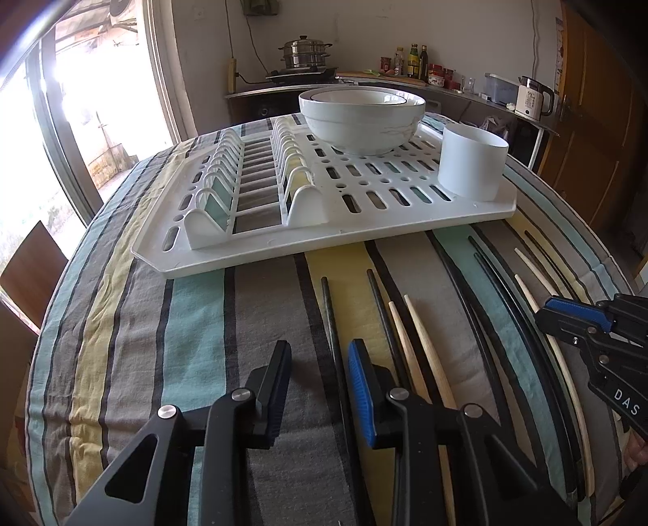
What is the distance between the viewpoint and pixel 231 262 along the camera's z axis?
0.158 metres

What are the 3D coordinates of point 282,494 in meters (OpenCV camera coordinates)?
(-0.018, 0.098, 0.083)

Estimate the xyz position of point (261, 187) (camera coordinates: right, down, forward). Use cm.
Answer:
(-6.0, -9.6, 23.2)

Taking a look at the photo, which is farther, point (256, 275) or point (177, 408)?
point (256, 275)

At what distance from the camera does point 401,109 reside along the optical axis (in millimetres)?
197

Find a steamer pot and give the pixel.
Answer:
[302, 53]

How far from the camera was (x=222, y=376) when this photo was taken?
122mm

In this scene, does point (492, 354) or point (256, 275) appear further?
point (256, 275)

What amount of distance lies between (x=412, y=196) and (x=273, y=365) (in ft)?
0.609

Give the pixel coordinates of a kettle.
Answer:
[531,97]

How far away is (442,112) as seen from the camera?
1148mm

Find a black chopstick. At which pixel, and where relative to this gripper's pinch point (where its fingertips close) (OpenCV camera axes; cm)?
[330, 320], offset (0.6, -1.4, 0.9)

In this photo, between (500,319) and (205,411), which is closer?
(205,411)

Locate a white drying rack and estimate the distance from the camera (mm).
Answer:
(259, 251), 158 mm

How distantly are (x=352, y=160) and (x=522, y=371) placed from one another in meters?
0.264

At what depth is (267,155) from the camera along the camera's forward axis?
0.938 ft

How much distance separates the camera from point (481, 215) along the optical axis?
0.561 feet

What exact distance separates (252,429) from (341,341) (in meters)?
0.076

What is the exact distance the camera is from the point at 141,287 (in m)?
0.166

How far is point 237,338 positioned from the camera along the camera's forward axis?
0.448ft
